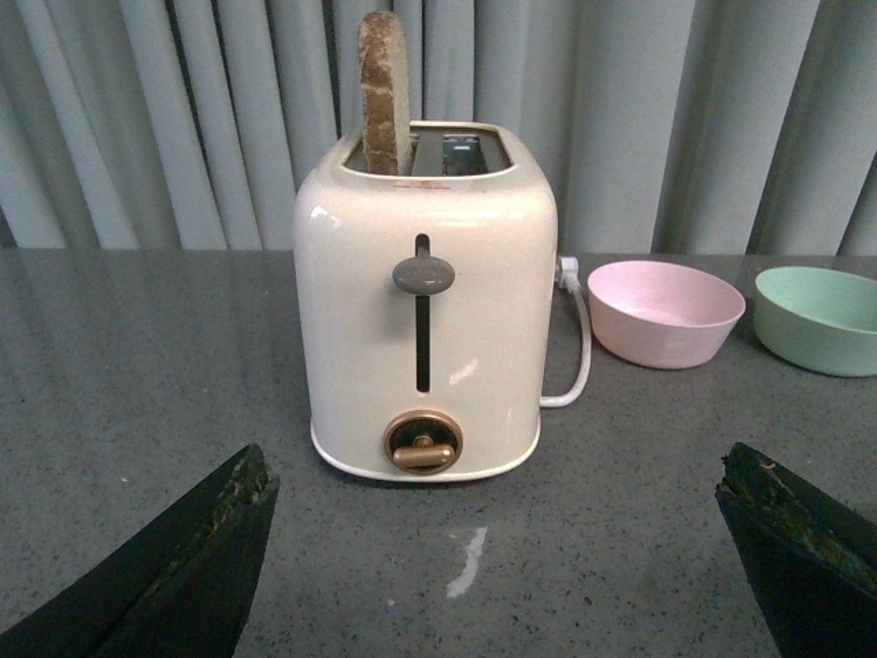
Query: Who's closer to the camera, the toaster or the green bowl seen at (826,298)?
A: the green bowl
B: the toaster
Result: B
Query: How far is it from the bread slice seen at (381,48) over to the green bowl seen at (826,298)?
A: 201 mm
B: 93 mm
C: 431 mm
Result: C
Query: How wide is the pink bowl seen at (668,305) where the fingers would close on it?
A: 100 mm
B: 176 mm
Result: A
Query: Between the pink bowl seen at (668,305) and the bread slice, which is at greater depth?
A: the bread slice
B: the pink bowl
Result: B
